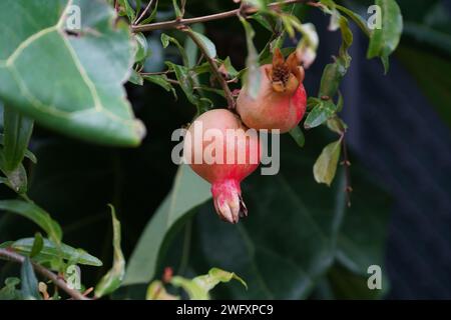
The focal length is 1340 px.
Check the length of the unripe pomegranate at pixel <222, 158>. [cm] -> 7.1
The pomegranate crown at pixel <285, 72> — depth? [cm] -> 81.8
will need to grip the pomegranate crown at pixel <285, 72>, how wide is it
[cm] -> 2.2
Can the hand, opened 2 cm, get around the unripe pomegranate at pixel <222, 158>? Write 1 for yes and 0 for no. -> 0
